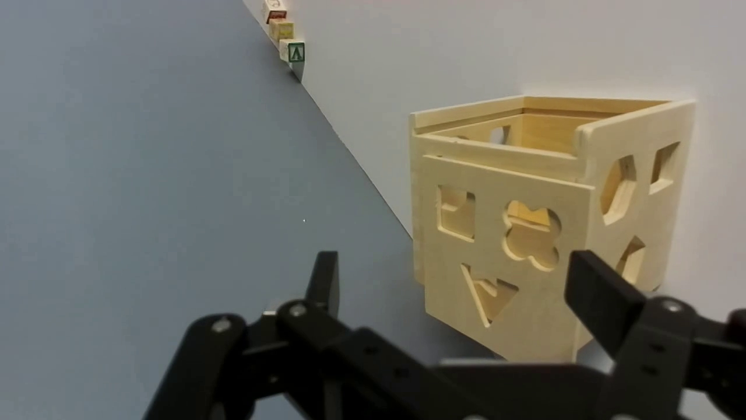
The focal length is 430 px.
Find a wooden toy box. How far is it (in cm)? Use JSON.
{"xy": [558, 191], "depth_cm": 23.7}
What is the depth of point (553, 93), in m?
0.37
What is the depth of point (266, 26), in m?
0.80
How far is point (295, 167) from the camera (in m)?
0.62
